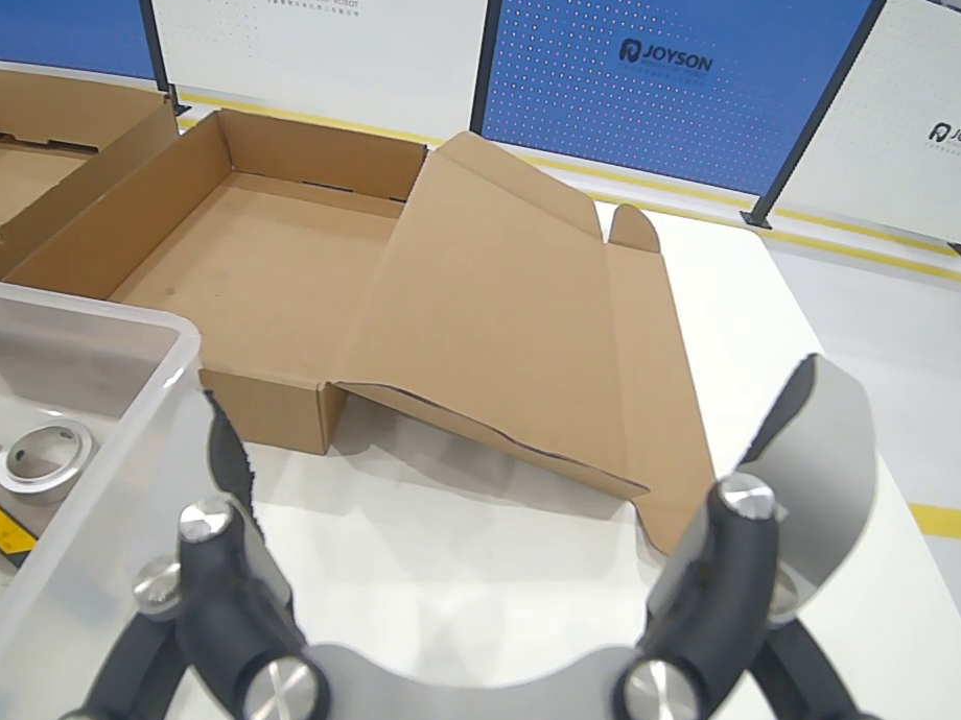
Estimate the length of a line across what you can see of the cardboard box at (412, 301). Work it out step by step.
Physical size ~ 48.0 cm
Opposite edges: (81, 213), (689, 375)
Size in the image = sqrt((689 - 81)**2 + (375 - 213)**2) = 629 px
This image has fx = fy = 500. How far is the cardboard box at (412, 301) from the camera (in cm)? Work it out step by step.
Depth = focal length * physical size / size in the image = 500 * 48.0 / 629 = 38.2 cm
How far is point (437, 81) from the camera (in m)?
2.24
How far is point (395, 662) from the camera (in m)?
0.24
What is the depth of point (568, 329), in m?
0.40
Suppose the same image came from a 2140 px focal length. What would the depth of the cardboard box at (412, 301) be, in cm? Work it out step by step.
Depth = focal length * physical size / size in the image = 2140 * 48.0 / 629 = 163.3 cm
